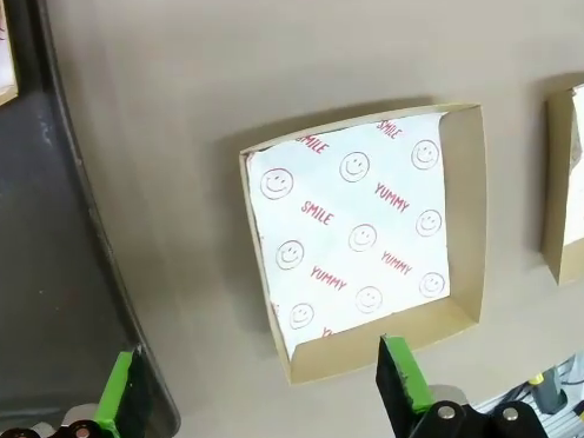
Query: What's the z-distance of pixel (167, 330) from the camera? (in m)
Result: Approximately 0.247 m.
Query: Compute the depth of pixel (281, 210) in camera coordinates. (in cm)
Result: Close to 23.4 cm.
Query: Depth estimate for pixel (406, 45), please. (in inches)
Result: Somewhere near 8.8 in.
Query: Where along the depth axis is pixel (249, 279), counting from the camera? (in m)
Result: Looks like 0.248 m.
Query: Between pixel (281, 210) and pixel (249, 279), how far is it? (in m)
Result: Looks like 0.047 m.
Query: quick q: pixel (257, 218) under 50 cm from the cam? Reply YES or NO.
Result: YES
